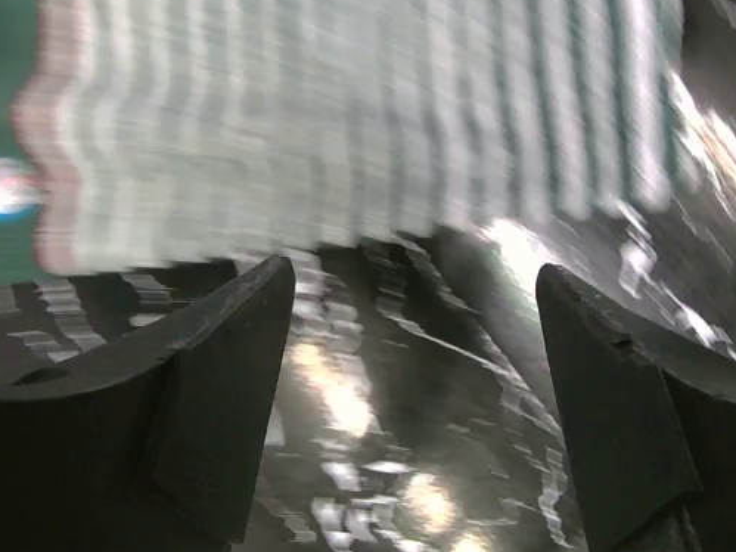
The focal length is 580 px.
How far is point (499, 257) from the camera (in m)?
0.258
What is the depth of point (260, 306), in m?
0.122
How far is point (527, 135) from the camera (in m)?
0.259
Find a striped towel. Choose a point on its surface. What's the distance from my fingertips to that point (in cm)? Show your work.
Where the fingertips would meet: pixel (415, 282), depth ≈ 14.9 cm
Striped towel: pixel (297, 46), depth ≈ 26.2 cm
Ahead = object depth - fingertip depth = 26.2 - 14.9 = 11.3 cm
Right of the fingertips ≈ -5.5 cm
Down from the fingertips ≈ -9.3 cm
Total distance = sqrt(ahead^2 + right^2 + down^2) = sqrt(11.3^2 + (-5.5)^2 + (-9.3)^2) = 15.6 cm
